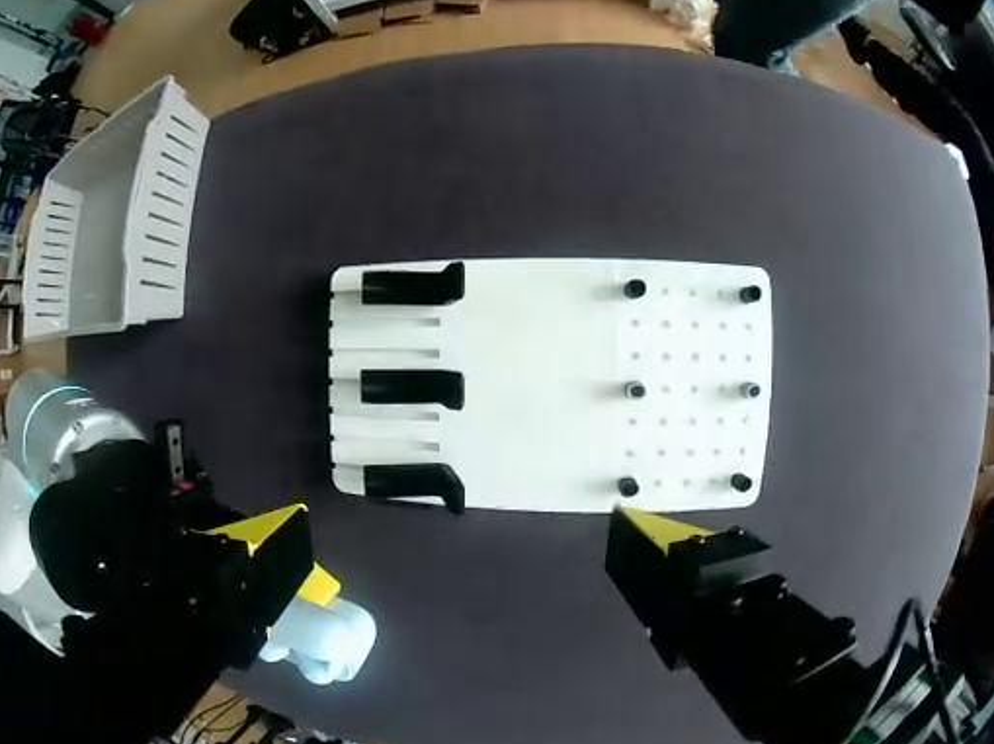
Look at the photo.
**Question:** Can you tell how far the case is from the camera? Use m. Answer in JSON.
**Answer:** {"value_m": 0.110}

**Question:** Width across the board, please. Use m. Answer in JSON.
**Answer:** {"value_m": 0.159}

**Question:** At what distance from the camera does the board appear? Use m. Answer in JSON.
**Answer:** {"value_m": 0.247}

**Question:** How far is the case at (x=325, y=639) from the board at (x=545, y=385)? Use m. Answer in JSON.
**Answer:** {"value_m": 0.184}

